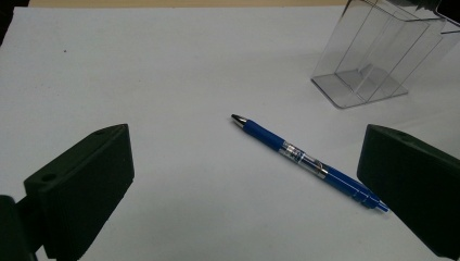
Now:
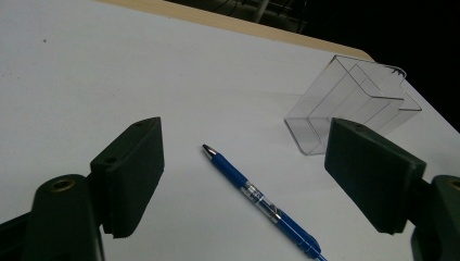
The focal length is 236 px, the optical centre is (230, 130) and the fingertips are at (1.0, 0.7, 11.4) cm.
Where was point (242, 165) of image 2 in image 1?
[276, 127]
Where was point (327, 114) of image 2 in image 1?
[355, 65]
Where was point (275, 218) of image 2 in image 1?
[321, 173]
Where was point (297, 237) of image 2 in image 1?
[350, 189]
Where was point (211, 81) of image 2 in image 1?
[226, 55]
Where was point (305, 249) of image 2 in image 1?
[361, 200]
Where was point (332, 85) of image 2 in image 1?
[356, 29]
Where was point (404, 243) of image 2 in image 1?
out of view
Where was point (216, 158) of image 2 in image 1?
[247, 125]
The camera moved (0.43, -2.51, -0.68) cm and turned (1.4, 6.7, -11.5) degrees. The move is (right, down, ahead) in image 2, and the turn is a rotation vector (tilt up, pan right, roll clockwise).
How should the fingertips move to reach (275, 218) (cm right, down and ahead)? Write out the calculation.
Match in image 1: (321, 173)
Lens distortion: small
With the camera's turn undone = (321, 173) rotated by (-1.4, -6.7, 11.5) degrees = (281, 191)
Shift in y = 191 - 218 = -27 px
Pixels from centre = 191 - 130 = 61 px
Depth = (focal length · move down - pixels from centre · move ahead) / shift = (236 · (-2.51) - 61 · (-0.68)) / (-27) = (-592.36 - (-41.48)) / (-27) = -550.88 / (-27) = 20.4 cm
Right of the camera = (x - centre x) · depth / focal length = (275 - 230) · 20.4 / 236 = 3.9 cm
Down from the camera = (y - centre y) · depth / focal length = (218 - 130) · 20.4 / 236 = 7.6 cm
Offset = (right, down, depth) - fingertips = (3.9, 7.6, 20.4) - (1.0, 0.7, 11.4) = (2.9, 6.9, 9.0) cm
Would the fingertips close on that exact spot? no
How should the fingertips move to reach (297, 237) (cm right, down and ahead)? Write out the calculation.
Match in image 1: (350, 189)
Lens distortion: small
With the camera's turn undone = (350, 189) rotated by (-1.4, -6.7, 11.5) degrees = (304, 211)
Shift in y = 211 - 237 = -26 px
Pixels from centre = 211 - 130 = 81 px
Depth = (focal length · move down - pixels from centre · move ahead) / shift = (236 · (-2.51) - 81 · (-0.68)) / (-26) = (-592.36 - (-55.08)) / (-26) = -537.28 / (-26) = 20.7 cm
Right of the camera = (x - centre x) · depth / focal length = (297 - 230) · 20.7 / 236 = 5.9 cm
Down from the camera = (y - centre y) · depth / focal length = (237 - 130) · 20.7 / 236 = 9.4 cm
Offset = (right, down, depth) - fingertips = (5.9, 9.4, 20.7) - (1.0, 0.7, 11.4) = (4.9, 8.7, 9.3) cm
Would the fingertips close on that exact spot? no
